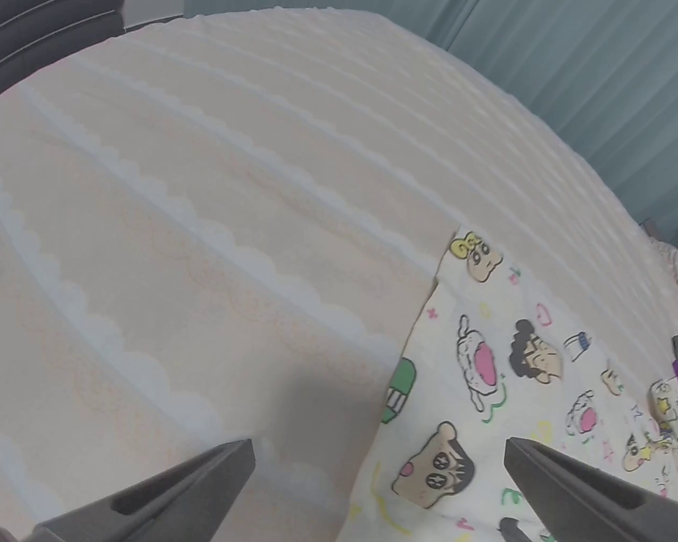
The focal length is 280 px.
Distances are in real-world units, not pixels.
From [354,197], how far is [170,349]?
153 mm

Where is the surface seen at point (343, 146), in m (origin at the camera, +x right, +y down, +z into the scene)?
(0.002, -0.109, 0.236)

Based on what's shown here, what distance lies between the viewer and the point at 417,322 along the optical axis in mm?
159

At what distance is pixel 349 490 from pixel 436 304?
0.391ft

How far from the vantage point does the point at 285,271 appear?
0.505 feet

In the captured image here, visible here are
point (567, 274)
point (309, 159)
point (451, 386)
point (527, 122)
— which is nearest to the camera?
point (451, 386)

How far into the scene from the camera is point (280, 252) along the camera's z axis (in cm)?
15.9

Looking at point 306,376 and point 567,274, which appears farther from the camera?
point 567,274

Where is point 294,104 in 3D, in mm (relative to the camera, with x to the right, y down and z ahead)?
(-46, -163, 254)

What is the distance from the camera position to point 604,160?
2.886 ft

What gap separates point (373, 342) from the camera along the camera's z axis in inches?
5.70

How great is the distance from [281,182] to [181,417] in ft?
0.50

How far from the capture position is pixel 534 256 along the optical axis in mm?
246

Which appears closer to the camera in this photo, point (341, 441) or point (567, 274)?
point (341, 441)

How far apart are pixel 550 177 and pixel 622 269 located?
22.9 cm

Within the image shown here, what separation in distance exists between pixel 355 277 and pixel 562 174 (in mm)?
610

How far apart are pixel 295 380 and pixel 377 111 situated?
29.8 centimetres

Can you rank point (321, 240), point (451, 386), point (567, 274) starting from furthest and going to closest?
1. point (567, 274)
2. point (321, 240)
3. point (451, 386)

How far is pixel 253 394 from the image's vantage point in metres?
0.12

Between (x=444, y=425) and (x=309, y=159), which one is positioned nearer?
(x=444, y=425)

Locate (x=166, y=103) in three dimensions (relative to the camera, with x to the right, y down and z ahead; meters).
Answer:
(-0.152, -0.149, 0.208)

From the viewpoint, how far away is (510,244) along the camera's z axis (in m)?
0.24

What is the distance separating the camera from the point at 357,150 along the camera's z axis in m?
0.24
